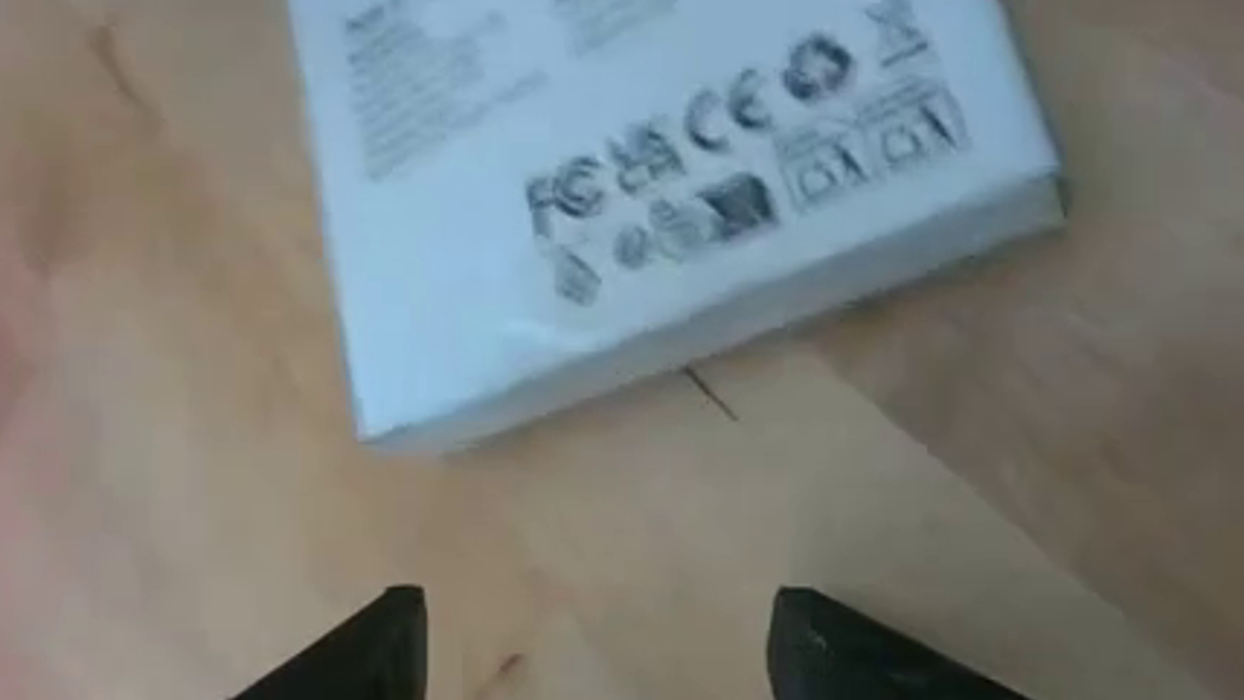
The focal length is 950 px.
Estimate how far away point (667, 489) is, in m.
0.119
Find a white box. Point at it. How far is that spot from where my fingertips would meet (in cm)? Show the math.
Where the fingertips would meet: pixel (604, 631), depth ≈ 11.0 cm
White box: pixel (672, 135), depth ≈ 10.1 cm
Ahead = object depth − fingertip depth = 10.1 − 11.0 = -0.9 cm
Right of the fingertips ≈ 0.7 cm
Down from the fingertips ≈ -5.5 cm
Total distance = √(ahead² + right² + down²) = √((-0.9)² + 0.7² + (-5.5)²) = 5.6 cm
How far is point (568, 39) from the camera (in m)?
0.110
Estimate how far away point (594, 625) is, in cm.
12.4
